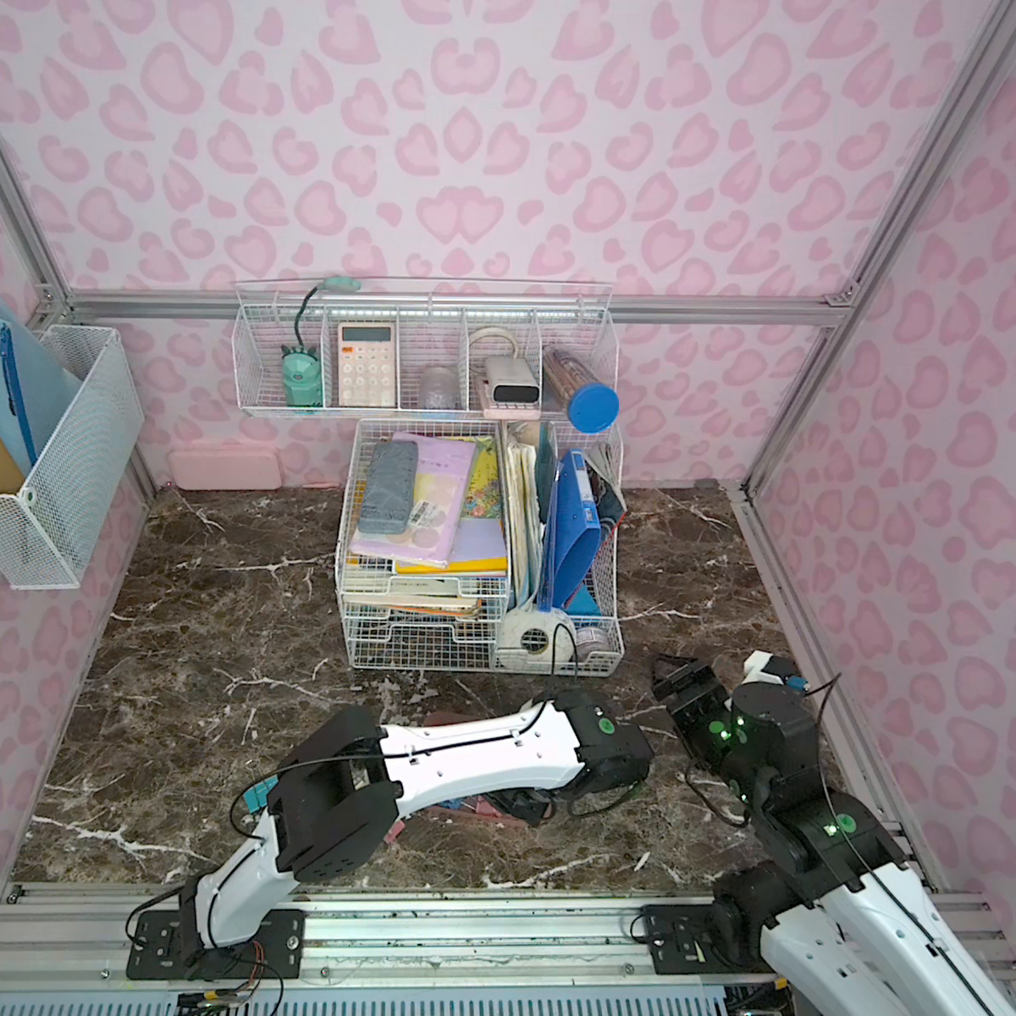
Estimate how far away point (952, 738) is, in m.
0.823
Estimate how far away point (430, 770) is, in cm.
49.3
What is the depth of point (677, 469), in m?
1.246
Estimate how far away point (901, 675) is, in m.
0.914
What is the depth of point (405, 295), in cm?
96.6
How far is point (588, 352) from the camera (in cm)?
101.7
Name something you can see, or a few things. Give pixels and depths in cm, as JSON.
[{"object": "pink pencil case", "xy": [187, 469], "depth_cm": 120.3}, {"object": "pink white timer device", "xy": [513, 394], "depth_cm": 90.1}, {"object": "green desk lamp", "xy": [301, 366], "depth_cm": 92.7}, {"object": "grey pencil pouch", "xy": [391, 480], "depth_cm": 89.6}, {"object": "pink purple notebook", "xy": [445, 466], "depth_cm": 95.3}, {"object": "blue file folder", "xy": [572, 522], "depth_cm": 91.4}]
